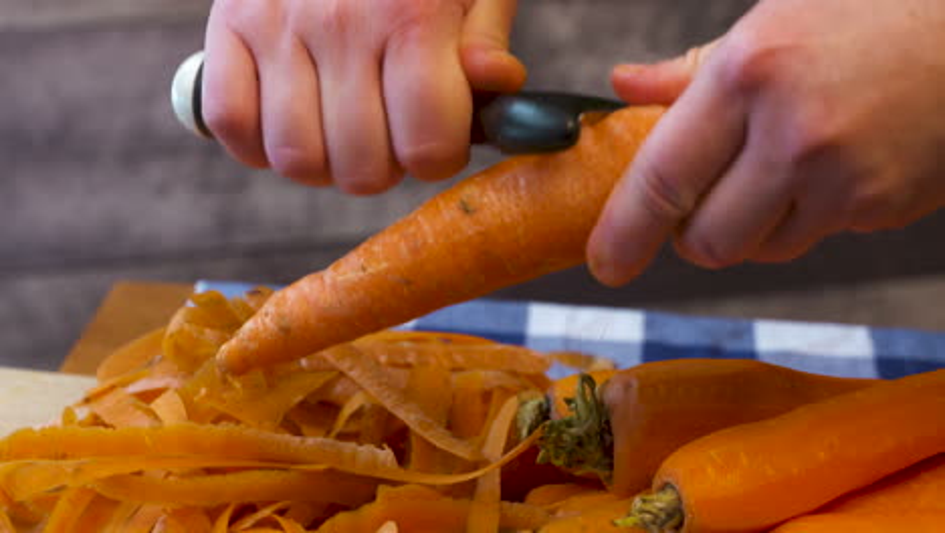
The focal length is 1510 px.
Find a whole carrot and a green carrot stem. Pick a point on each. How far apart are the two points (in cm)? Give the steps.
Whole carrot: at (453, 245), depth ≈ 54.7 cm
Green carrot stem: at (580, 435), depth ≈ 55.7 cm
Gap across the image ≈ 8.4 cm
Depth gap = 55.7 - 54.7 = 1.0 cm
Straight-line distance = √(gap across the image² + depth gap²) = √(8.4² + 1.0²) = 8.5 cm
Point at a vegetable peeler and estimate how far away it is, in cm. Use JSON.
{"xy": [487, 114], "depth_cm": 51.2}
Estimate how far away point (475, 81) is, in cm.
52.9
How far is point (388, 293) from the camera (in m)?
0.558
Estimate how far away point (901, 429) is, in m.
0.529
